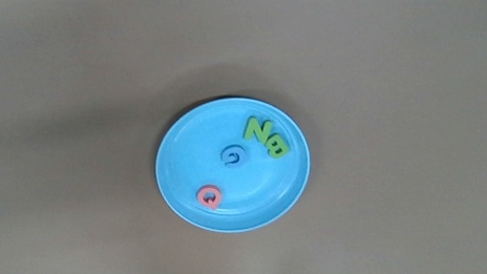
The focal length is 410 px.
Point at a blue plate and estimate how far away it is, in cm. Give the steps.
Position in the image: (233, 159)
Edges: (156, 164), (309, 164)
Size in pixels = 309 - 156 = 153 px
Real size ≈ 19.6 cm
Distance = focal length · real size / size in pixels = 410 · 19.6 / 153 = 52.5 cm
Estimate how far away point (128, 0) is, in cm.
45.5
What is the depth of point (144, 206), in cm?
57.6
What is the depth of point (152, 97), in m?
0.51
